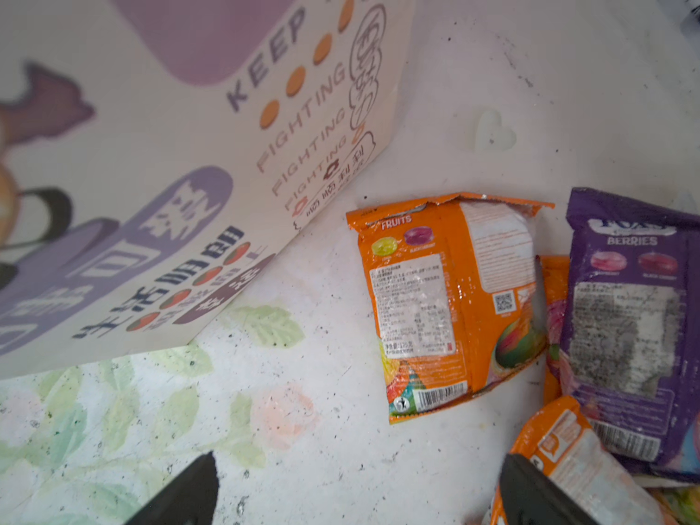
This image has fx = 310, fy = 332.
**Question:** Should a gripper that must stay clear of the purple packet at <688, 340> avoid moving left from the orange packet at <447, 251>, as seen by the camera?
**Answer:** No

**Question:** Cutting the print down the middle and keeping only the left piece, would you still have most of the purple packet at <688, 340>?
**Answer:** No

